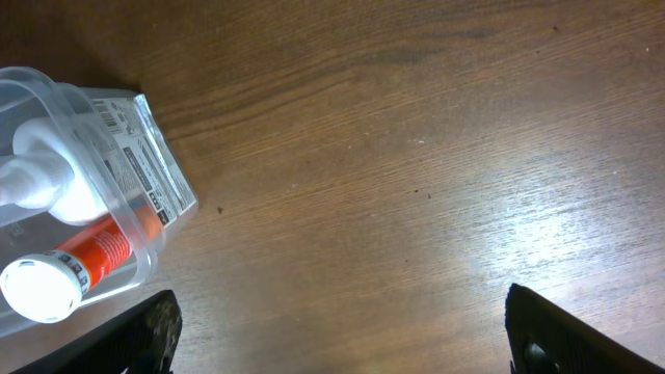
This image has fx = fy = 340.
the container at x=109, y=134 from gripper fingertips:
18.3cm
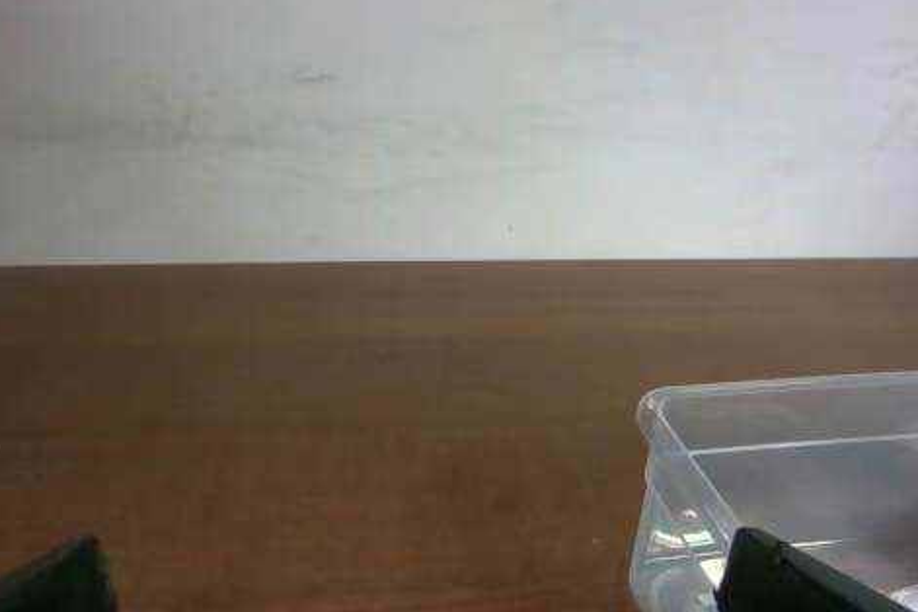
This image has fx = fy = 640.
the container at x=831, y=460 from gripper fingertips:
27.3cm
